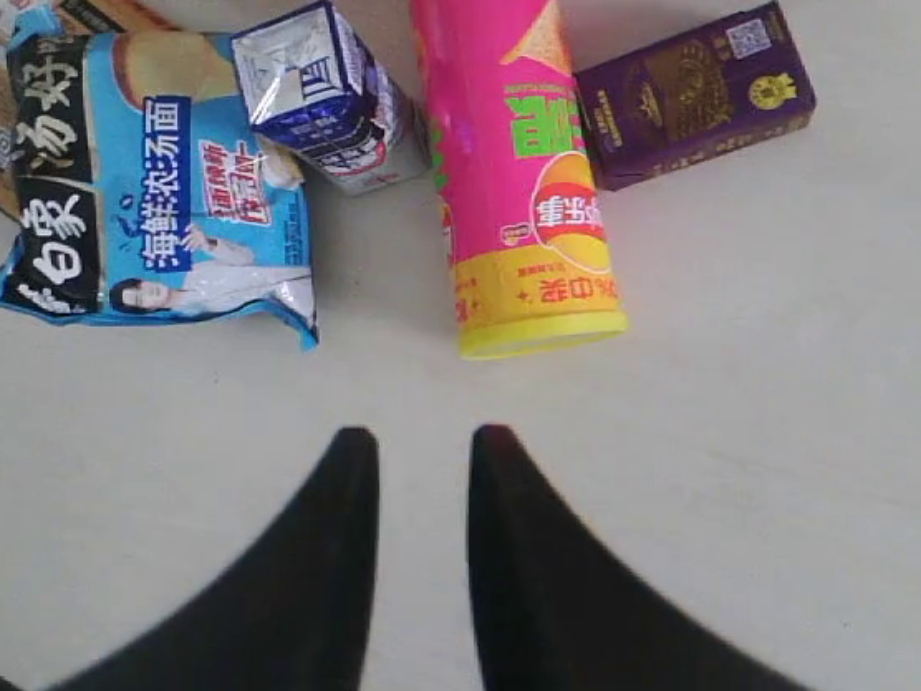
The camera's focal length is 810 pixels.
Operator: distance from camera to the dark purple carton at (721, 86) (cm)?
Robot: about 33.5 cm
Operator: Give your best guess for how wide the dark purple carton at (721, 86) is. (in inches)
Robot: about 2.1 in
